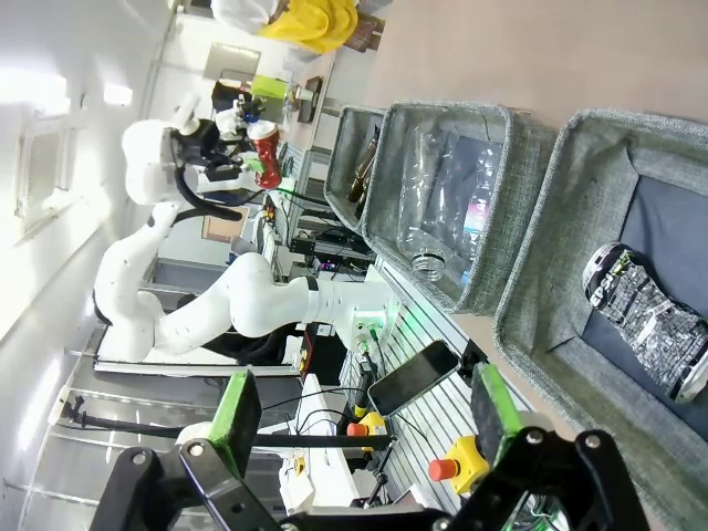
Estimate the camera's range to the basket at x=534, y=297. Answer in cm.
Around 34.1 cm.
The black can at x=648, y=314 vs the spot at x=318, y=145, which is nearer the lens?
It looks like the black can at x=648, y=314 is nearer.
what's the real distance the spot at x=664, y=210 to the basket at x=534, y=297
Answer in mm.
Around 142 mm, point to point.
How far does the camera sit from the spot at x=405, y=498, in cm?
The camera is 72.4 cm from the spot at x=405, y=498.
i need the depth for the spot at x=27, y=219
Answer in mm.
Approximately 2113 mm.
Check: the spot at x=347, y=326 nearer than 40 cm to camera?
nope
